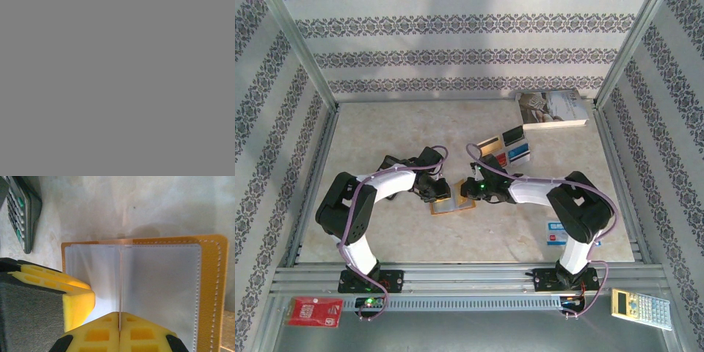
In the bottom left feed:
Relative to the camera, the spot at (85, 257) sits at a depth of 14.4cm.
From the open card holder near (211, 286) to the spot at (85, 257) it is 10.9cm.
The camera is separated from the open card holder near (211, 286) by 7.6cm.
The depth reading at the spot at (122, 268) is 11.6cm.
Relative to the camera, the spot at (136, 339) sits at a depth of 7.1cm.
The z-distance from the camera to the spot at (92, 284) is 14.2cm.
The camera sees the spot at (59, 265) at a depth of 19.9cm.
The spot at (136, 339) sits 7.1cm from the camera.
